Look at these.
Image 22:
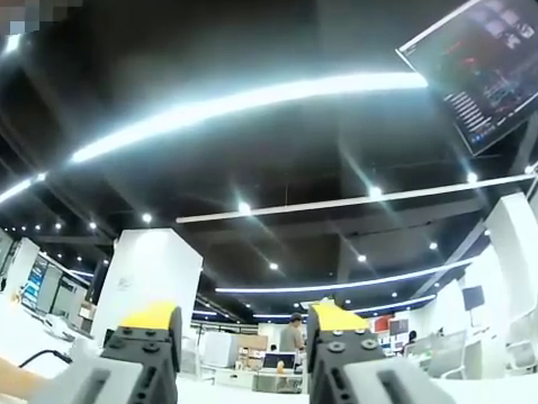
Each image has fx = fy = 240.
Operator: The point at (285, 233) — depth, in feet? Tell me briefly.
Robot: Looks like 12.1 feet.
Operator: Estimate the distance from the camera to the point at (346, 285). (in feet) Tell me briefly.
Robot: Maybe 15.2 feet.
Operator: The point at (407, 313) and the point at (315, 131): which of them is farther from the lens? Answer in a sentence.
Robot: I think the point at (407, 313).
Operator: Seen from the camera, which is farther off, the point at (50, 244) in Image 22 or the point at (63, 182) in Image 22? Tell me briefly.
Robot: Probably the point at (50, 244) in Image 22.
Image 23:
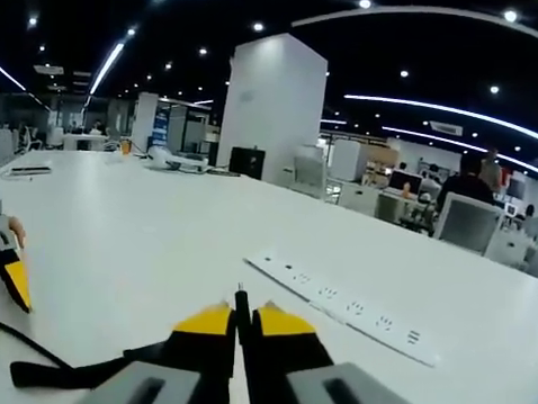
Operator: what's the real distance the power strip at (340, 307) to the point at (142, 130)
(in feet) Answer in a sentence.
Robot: It's about 19.2 feet.
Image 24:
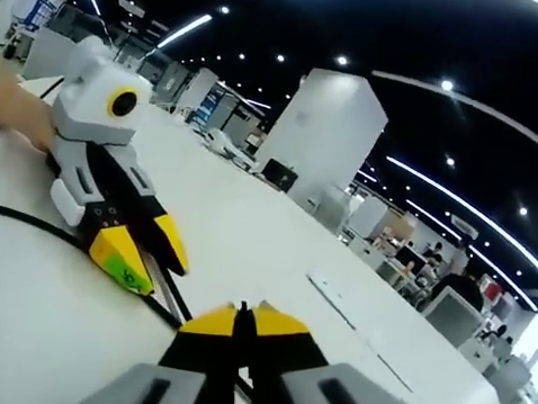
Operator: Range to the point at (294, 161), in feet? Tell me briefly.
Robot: Close to 9.7 feet.
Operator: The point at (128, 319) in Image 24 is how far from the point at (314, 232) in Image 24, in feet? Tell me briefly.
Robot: Roughly 2.3 feet.
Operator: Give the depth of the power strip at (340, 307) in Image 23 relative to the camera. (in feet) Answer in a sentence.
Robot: It's roughly 0.8 feet from the lens.
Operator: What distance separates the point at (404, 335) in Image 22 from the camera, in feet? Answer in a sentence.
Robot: It's 12.7 feet away.
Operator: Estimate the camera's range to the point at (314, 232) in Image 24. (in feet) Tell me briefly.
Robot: 2.5 feet.
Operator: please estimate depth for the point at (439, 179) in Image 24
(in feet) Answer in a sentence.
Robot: Its depth is about 12.7 feet.
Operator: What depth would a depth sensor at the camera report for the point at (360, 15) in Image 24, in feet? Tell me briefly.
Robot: Close to 6.1 feet.
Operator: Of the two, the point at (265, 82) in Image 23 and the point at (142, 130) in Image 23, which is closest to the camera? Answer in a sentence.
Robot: The point at (265, 82) in Image 23 sits closer.
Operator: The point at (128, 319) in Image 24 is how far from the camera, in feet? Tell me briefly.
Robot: 0.4 feet or so.
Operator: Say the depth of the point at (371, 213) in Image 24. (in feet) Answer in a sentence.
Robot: I'd say 7.3 feet.
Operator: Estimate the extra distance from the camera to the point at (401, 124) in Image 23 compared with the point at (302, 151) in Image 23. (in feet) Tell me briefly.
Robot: by 7.9 feet
